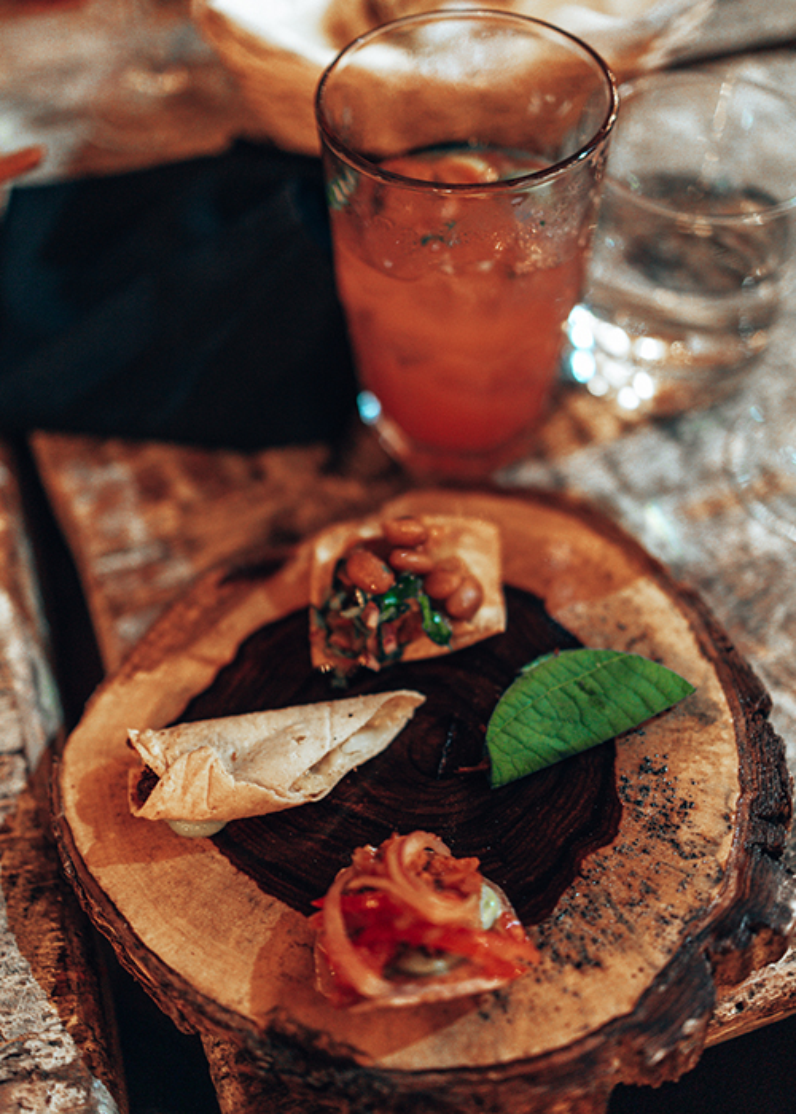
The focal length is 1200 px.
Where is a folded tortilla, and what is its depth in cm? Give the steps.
Position in the image: (261, 756)
Edges: (131, 791), (424, 699)
Apparent size = sqrt((424 - 131)**2 + (791 - 699)**2) = 307 px
Real size ~ 7.4 cm
Depth = focal length * real size / apparent size = 1200 * 7.4 / 307 = 28.9 cm
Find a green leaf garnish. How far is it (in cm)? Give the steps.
Position in the image: (575, 707)
Edges: (487, 743), (667, 669)
Apparent size = sqrt((667 - 487)**2 + (743 - 669)**2) = 195 px
Real size ~ 4.8 cm
Depth = focal length * real size / apparent size = 1200 * 4.8 / 195 = 29.5 cm
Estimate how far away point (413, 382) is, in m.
0.37
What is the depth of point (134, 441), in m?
0.41
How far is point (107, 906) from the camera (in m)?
0.27
